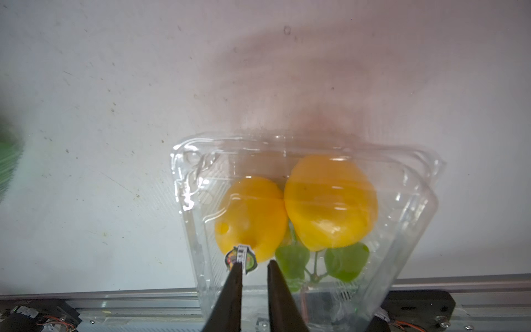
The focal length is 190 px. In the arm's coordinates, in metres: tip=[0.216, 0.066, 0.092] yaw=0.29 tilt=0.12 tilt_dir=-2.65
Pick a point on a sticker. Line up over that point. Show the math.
Sticker: pixel (242, 254)
Spot straight below the gripper: (264, 216)
Gap right in the image ~ -0.012 m
Gap up in the image ~ -0.015 m
Image right, in the arm's axes = (cos(yaw), sin(yaw)) = (cos(0.29), sin(0.29)) = (0.958, 0.286)
Image up, in the arm's axes = (-sin(yaw), cos(yaw)) = (-0.286, 0.958)
Move = gap right * image right + gap up * image up = -0.012 * (0.958, 0.286) + (-0.015) * (-0.286, 0.958) = (-0.007, -0.018) m
New position = tip + move = (0.216, 0.066) + (-0.007, -0.018) = (0.209, 0.048) m
Distance to move = sqrt((-0.007)**2 + (-0.018)**2) = 0.019 m
Lined up to begin with (within 0.02 m)? 0.019 < 0.02, so yes
